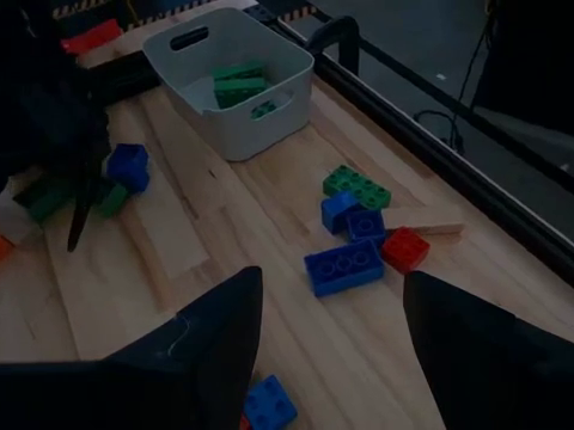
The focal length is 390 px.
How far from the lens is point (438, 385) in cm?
8.5

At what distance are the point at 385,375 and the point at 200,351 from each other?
0.28m

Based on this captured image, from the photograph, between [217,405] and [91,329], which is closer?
[217,405]

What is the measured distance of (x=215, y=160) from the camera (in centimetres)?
46.1

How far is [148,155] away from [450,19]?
232.9cm

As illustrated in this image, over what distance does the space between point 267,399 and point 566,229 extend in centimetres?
143.3

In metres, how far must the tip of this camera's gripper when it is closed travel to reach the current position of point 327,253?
0.24

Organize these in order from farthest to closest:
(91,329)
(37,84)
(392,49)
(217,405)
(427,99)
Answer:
(392,49)
(427,99)
(91,329)
(37,84)
(217,405)

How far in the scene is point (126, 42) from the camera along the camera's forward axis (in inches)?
25.31

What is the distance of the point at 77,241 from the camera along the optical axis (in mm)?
400

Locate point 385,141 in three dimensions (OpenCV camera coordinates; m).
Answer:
(0.117, -0.087, 0.455)

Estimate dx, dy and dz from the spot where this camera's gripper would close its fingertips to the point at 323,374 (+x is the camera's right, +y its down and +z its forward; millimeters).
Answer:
(15, 107, 197)

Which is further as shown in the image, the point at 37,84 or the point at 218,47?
the point at 218,47

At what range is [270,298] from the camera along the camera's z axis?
349mm

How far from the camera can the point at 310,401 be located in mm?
294

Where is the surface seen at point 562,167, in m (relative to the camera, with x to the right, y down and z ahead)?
(1.086, -0.186, 1.478)

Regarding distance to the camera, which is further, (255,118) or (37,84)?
(255,118)

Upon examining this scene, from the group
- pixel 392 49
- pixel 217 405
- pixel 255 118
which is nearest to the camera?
pixel 217 405

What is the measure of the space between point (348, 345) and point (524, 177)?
1.47m

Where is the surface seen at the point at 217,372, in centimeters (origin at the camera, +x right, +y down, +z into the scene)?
(-1.2, 2.7, 6.7)

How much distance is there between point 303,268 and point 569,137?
1.70 m

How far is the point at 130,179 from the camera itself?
42.7 centimetres

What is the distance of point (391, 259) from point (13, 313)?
351mm

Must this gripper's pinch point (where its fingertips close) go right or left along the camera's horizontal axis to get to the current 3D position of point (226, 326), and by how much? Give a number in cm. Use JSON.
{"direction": "left", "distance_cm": 2.6}

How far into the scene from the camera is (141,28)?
0.67m

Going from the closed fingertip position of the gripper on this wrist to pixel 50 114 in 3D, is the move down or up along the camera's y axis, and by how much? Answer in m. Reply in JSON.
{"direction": "up", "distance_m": 0.095}

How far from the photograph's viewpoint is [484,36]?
59.63 inches
